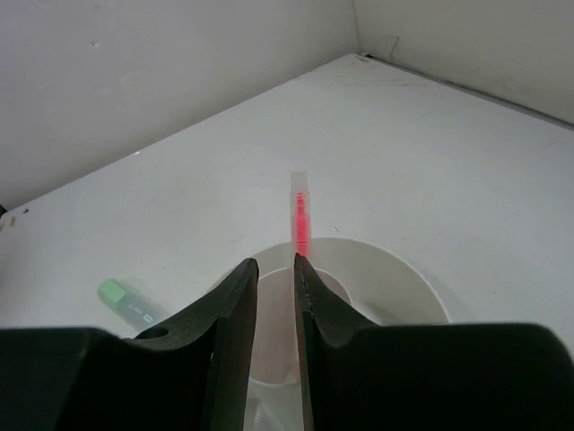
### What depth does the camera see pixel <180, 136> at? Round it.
about 62 centimeters

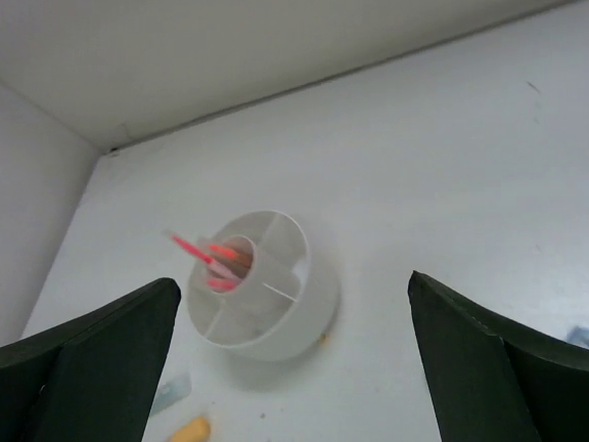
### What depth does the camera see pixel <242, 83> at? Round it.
about 70 centimeters

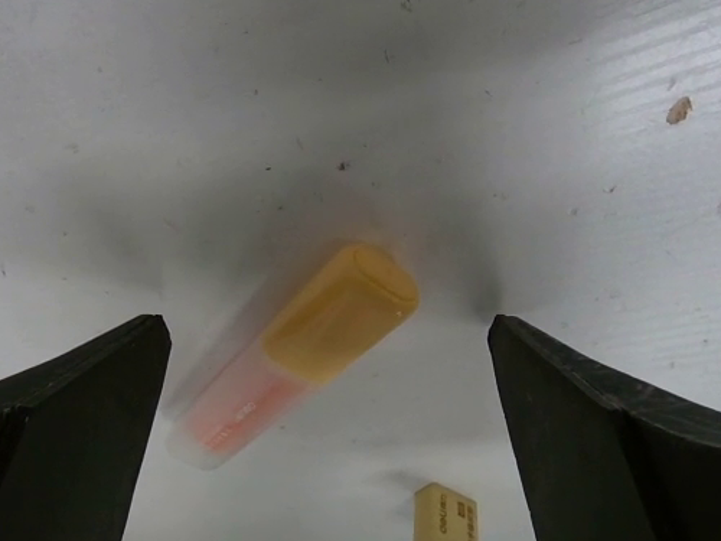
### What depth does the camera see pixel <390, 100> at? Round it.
about 12 centimeters

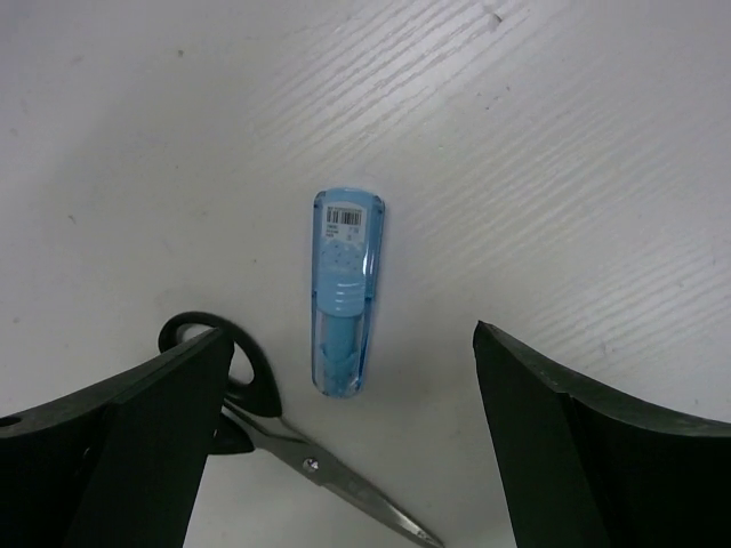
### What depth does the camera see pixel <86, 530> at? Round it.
about 7 centimeters

